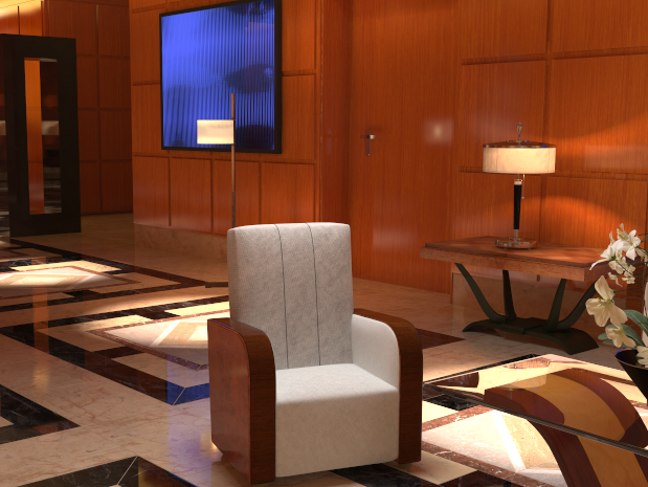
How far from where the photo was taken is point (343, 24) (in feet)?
27.4

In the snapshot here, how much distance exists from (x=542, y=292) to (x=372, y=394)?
3370mm

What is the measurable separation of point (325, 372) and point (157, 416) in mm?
1076

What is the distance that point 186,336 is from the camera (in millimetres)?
6117

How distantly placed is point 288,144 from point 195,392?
413 centimetres

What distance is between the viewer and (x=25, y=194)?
37.8 ft

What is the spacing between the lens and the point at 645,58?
5.95m

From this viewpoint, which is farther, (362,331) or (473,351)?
(473,351)

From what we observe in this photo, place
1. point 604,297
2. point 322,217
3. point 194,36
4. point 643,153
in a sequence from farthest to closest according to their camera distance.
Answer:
point 194,36, point 322,217, point 643,153, point 604,297

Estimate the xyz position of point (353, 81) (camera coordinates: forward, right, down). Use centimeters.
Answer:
(842, 26, -147)

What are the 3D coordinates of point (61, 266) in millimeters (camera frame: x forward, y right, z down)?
(9115, -2610, 229)

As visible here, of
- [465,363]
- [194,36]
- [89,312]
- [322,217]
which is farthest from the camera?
[194,36]

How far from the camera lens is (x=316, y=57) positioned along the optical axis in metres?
8.24

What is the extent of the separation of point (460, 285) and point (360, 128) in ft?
6.29

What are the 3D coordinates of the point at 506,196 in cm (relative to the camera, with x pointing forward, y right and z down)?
(683, 133, -34)

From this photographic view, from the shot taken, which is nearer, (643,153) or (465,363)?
(465,363)

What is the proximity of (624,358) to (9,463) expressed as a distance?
8.01 ft

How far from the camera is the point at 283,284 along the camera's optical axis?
3900 mm

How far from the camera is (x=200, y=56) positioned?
30.9 ft

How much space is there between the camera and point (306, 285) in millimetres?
3940

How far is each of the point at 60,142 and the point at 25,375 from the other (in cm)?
715

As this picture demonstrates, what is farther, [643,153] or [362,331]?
[643,153]

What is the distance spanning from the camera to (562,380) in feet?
10.9
